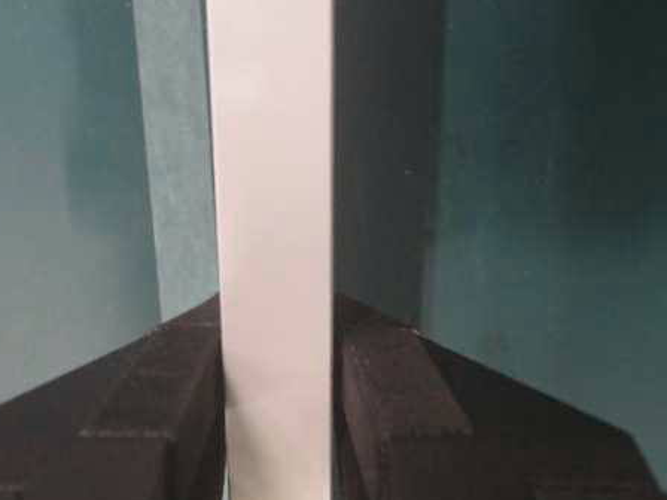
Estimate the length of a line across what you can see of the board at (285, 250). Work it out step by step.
True size ~ 1.4 cm
Edge pixels: (218, 250), (332, 250)
Apparent size = 332 - 218 = 114 px
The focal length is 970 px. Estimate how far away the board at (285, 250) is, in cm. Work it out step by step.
Depth = focal length * true size / apparent size = 970 * 1.4 / 114 = 11.9 cm
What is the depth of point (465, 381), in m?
0.105
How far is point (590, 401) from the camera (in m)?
0.184
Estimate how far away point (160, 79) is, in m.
0.149
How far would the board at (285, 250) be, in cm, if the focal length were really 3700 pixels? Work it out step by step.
Depth = focal length * true size / apparent size = 3700 * 1.4 / 114 = 45.4 cm
